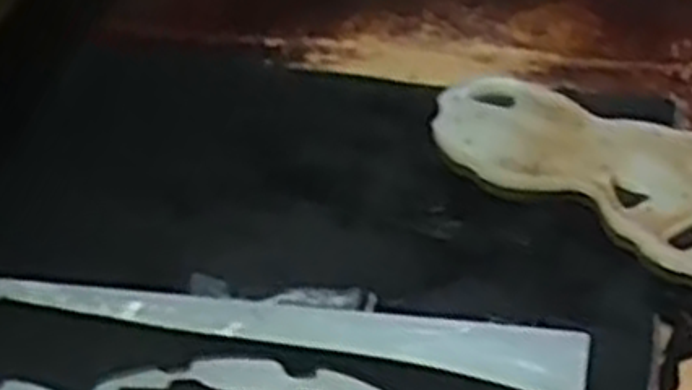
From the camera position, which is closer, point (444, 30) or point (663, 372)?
point (663, 372)

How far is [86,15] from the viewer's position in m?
0.790

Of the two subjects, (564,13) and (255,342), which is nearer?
(255,342)

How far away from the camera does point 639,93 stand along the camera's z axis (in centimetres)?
74.7

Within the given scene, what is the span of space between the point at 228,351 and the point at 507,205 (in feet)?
0.639

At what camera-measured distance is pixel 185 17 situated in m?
0.842

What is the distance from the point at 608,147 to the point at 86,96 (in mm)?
320

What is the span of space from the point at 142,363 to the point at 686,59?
16.56 inches

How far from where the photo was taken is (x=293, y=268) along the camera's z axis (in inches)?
26.01

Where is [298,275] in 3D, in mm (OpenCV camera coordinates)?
(-26, 45, 658)

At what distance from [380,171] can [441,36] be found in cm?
14.8

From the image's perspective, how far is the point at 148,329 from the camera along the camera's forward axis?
573mm

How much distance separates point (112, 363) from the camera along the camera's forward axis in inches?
22.01

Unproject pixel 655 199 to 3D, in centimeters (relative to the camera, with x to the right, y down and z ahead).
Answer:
(17.0, 0.2, 63.6)

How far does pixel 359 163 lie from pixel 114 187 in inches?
5.75

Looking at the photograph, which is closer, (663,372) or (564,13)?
(663,372)

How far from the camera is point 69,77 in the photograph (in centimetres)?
75.0

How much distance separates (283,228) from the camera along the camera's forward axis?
2.265 feet

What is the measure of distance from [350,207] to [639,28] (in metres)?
0.251

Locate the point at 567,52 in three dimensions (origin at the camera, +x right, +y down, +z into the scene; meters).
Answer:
(0.151, -0.097, 0.793)

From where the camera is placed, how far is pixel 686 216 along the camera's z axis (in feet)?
2.054
